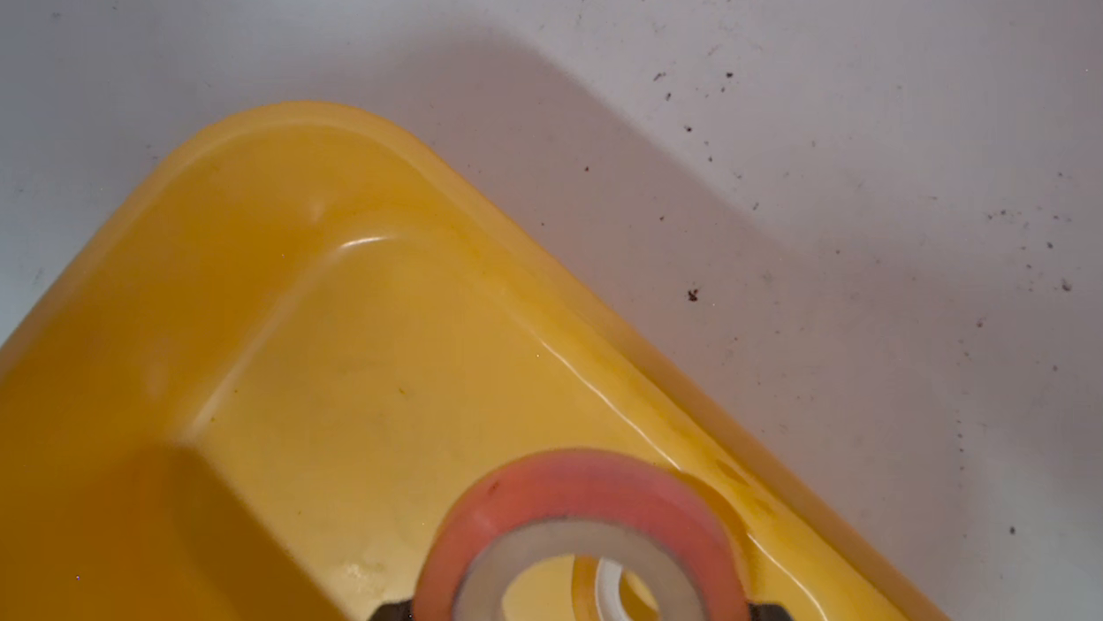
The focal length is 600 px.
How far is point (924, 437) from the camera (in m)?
0.187
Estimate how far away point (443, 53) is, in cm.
20.7
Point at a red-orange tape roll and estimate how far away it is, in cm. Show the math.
Pixel: (579, 499)
Opposite edges: (413, 609), (748, 609)
Span in the image = 748 - 413 = 335 px
Physical span: about 5.2 cm
Depth = focal length * physical span / span in the image = 600 * 5.2 / 335 = 9.3 cm
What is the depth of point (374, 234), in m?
0.202
